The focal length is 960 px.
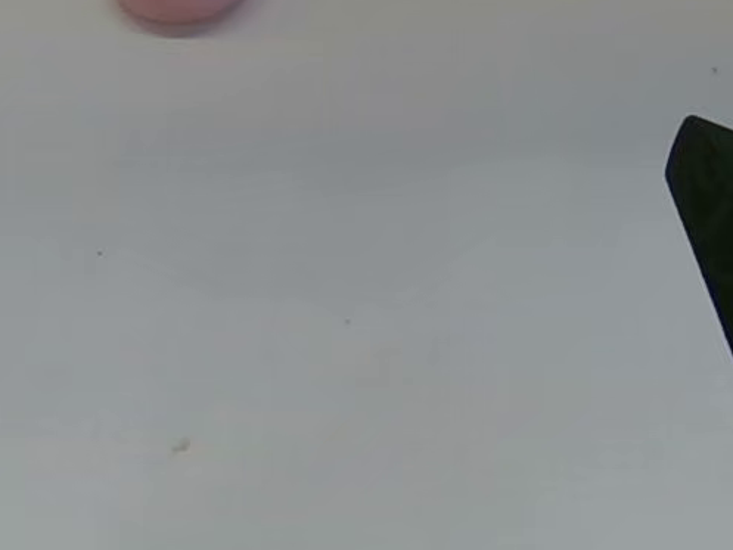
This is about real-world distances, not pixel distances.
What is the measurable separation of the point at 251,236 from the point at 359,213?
0.144 ft

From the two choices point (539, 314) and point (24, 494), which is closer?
point (24, 494)

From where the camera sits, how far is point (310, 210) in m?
0.368

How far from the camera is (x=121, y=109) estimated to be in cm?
38.0

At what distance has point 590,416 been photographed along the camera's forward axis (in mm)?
341

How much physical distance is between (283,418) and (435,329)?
6.6 centimetres

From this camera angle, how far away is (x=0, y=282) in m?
0.319

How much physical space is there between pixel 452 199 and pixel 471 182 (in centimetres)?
1.3

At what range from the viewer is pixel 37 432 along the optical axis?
11.42 inches

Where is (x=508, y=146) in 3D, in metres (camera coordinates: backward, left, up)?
(-0.411, -0.056, 0.053)

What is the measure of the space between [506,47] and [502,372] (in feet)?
0.564

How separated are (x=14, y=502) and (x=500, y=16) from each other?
312mm

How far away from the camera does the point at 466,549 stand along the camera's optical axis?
0.302 meters

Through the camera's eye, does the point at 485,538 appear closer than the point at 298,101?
Yes

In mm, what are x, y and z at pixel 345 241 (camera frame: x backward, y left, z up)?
(-363, 9, 13)

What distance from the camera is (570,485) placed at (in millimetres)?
323

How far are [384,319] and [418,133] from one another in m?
0.095

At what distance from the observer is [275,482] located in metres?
0.300

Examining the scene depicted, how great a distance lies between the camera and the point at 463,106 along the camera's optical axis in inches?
16.53

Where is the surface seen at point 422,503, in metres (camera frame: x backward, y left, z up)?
(-0.308, -0.016, -0.070)
